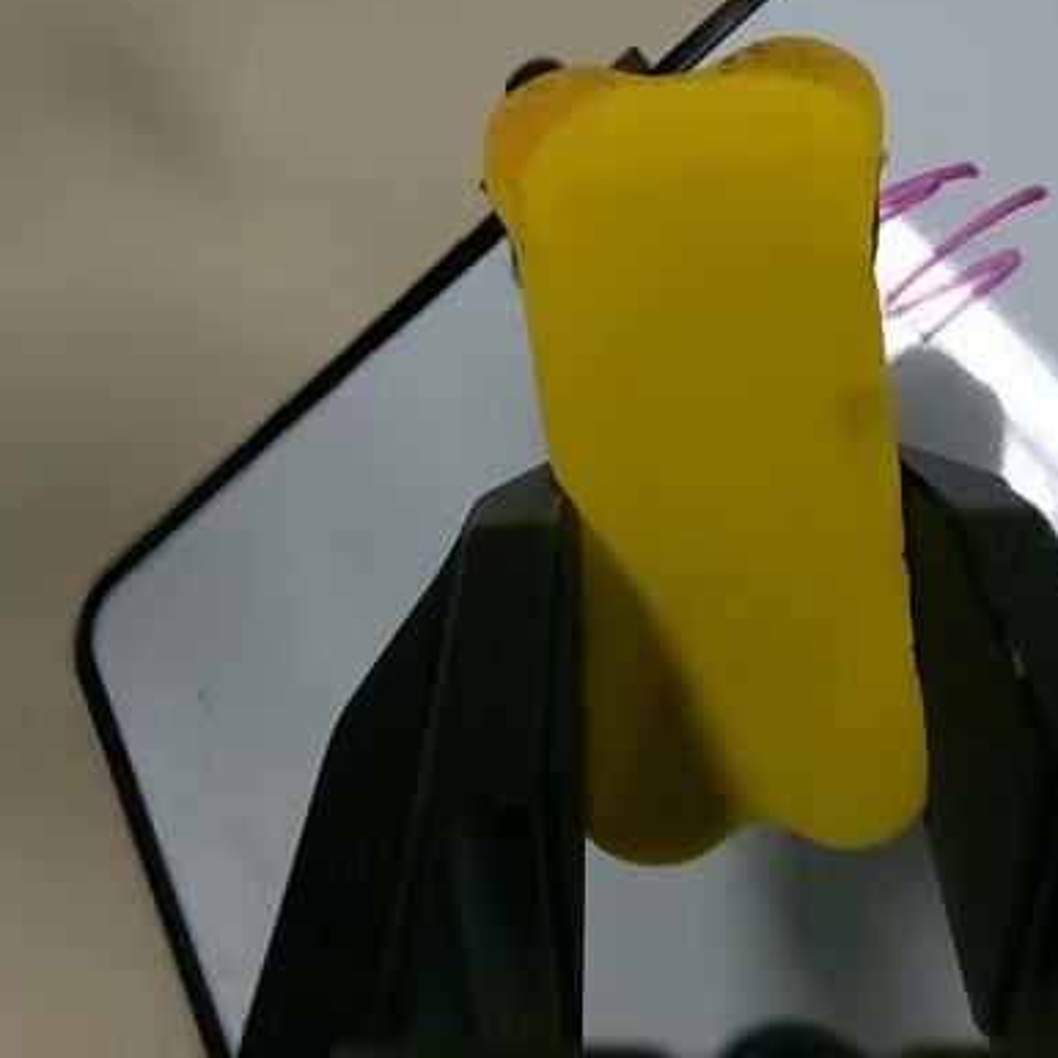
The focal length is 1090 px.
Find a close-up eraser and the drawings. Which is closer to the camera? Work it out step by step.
Close-up eraser: pixel (721, 482), depth ≈ 8.4 cm
Drawings: pixel (954, 251), depth ≈ 14.4 cm
Depths: 8.4 < 14.4
Closer: close-up eraser
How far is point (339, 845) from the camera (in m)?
0.06
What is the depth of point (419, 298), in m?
0.18
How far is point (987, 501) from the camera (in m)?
0.08
